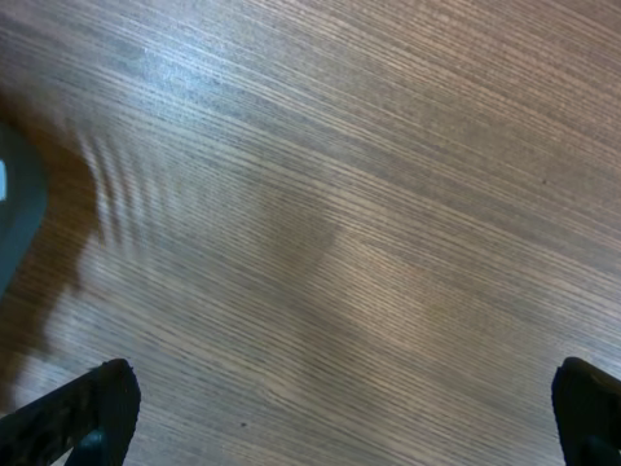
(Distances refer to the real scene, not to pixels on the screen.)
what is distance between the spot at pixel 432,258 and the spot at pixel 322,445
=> 0.120 m.
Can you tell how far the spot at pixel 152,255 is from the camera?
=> 0.230 m.
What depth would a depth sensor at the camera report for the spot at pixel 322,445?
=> 0.230 m.
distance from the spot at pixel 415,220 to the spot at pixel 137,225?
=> 0.148 m.
